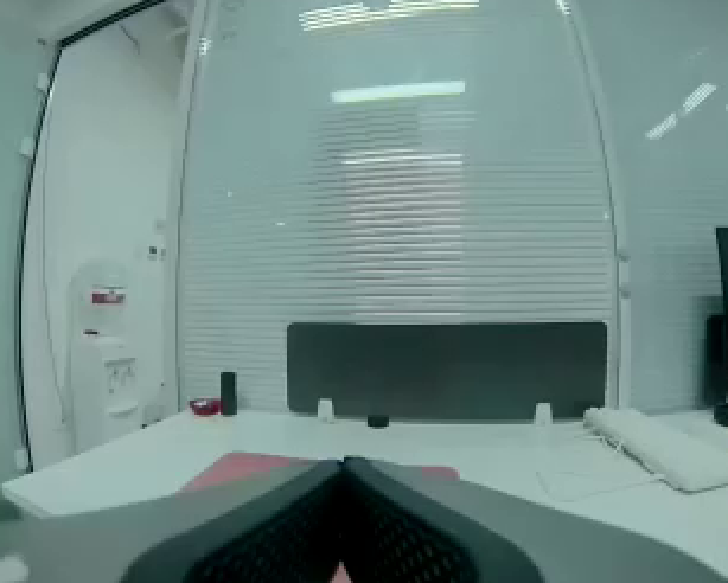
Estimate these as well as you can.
Of the point at (129, 110) and the point at (20, 238), which lies nearer to the camera?
A: the point at (20, 238) B: the point at (129, 110)
A: the point at (20, 238)
distance camera the point at (131, 430)
A: 1.85 m B: 0.87 m
A: 1.85 m
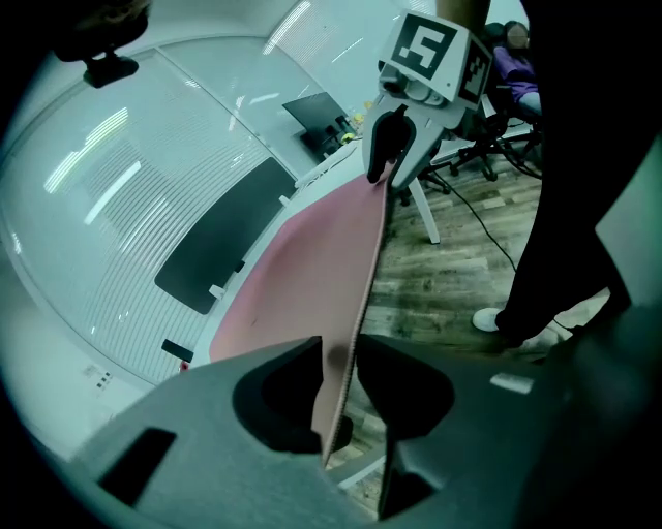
Of the point at (424, 188) and the point at (214, 238), which lies nearer to the camera?
A: the point at (424, 188) B: the point at (214, 238)
B: the point at (214, 238)
distance camera the point at (404, 267)
A: 0.65 m B: 1.58 m C: 1.02 m
C: 1.02 m
